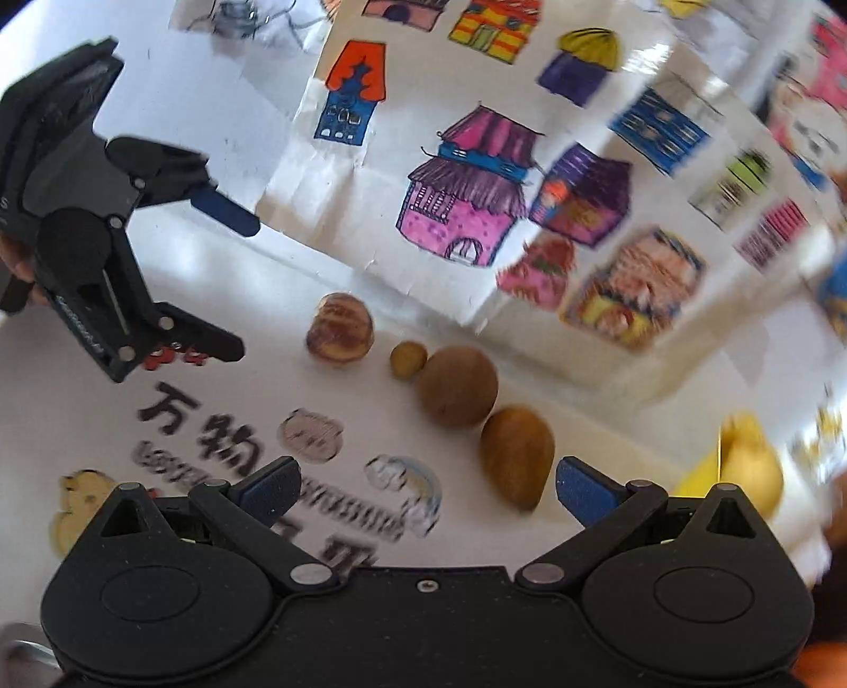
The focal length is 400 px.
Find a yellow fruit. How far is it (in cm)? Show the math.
Position in the image: (516, 443)
Edge pixels: (501, 495), (530, 409)
Size in pixels = sqrt((530 - 501)**2 + (495 - 409)**2) = 91 px
Actual size ~ 6.1 cm
Distance = focal length * actual size / size in pixels = 400 * 6.1 / 91 = 26.8 cm
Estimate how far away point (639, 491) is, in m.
0.082
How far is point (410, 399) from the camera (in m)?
0.291
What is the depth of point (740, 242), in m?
0.197
